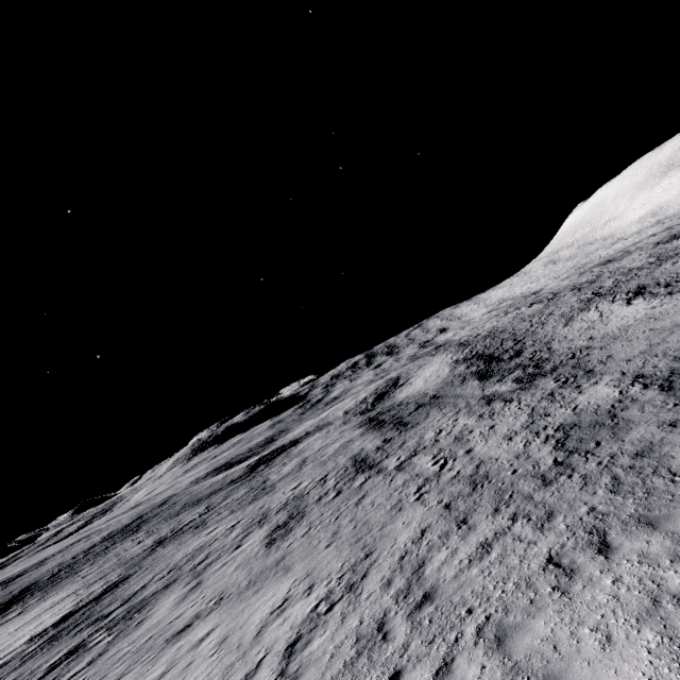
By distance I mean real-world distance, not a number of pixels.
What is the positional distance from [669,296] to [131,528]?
68043 millimetres

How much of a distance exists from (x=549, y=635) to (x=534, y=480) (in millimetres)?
6976

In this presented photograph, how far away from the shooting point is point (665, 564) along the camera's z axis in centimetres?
600

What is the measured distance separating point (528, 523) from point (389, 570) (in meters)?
4.43

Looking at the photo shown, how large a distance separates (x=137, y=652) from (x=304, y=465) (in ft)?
72.4

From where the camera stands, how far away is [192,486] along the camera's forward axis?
6588 centimetres

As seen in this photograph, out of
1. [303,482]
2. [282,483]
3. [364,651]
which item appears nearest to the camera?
[364,651]

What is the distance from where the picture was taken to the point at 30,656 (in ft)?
67.2

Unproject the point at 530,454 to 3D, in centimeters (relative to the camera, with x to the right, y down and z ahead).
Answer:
(800, 479, 1427)

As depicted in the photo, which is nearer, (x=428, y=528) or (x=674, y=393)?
(x=428, y=528)

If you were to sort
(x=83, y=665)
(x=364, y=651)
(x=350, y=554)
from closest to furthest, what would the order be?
1. (x=364, y=651)
2. (x=350, y=554)
3. (x=83, y=665)

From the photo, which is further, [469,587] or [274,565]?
[274,565]

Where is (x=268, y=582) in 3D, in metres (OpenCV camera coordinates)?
(-3.06, 10.36, 14.51)

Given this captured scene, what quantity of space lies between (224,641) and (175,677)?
1.57m

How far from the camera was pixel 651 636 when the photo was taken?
15.9 ft

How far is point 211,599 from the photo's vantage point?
51.5 feet

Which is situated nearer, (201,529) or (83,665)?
(83,665)

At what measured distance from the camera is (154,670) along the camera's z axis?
11.9m

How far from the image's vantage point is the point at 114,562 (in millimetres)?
33719

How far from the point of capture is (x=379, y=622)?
8383 mm

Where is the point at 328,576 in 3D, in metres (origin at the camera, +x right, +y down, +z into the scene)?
(-0.40, 8.52, 12.25)

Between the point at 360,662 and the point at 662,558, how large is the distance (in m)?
6.28

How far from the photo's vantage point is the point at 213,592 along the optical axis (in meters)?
16.5
